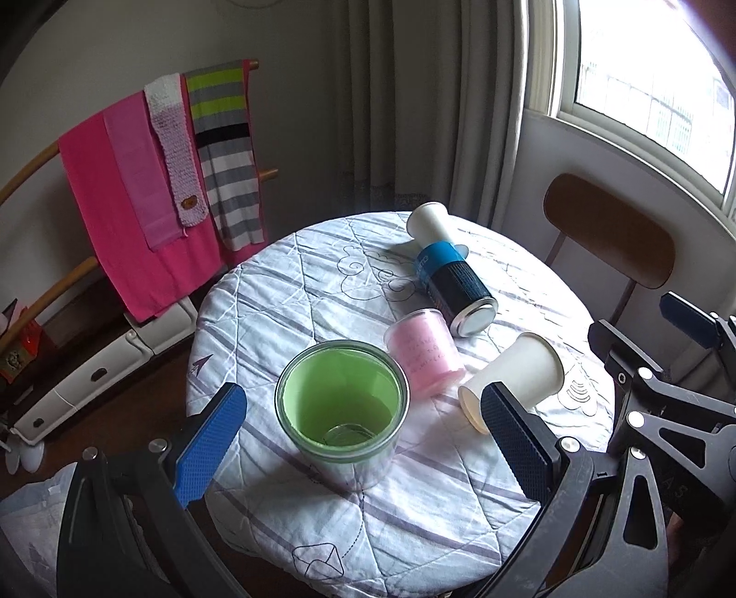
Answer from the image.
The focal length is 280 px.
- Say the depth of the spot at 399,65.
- It's about 75 cm away.
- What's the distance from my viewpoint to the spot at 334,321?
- 33 cm or so.
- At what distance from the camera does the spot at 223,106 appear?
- The spot at 223,106 sits about 70 cm away.
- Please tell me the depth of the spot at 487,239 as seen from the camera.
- 45 cm.
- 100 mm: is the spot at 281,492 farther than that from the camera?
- yes
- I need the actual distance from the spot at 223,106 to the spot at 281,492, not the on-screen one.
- Around 105 cm, point to point.
